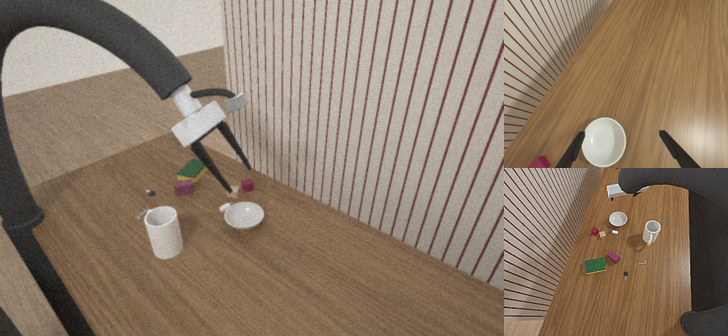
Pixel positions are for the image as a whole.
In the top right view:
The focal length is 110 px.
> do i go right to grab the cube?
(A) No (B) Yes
(A)
